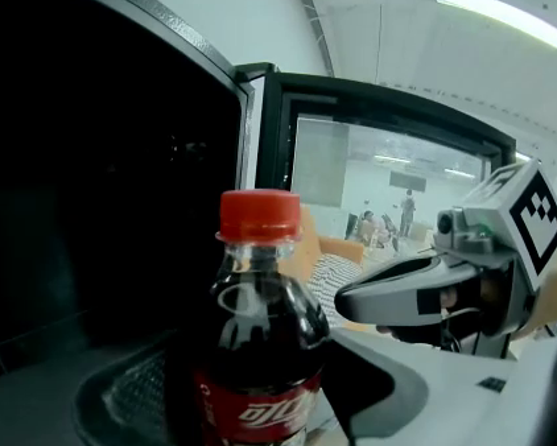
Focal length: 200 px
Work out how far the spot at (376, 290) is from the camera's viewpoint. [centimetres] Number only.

13.3

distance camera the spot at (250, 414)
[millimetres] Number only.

75

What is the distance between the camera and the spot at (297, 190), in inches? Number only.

10.2

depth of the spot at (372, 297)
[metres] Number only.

0.132

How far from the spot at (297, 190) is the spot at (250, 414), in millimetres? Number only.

233

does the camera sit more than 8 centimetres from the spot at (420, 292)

Yes

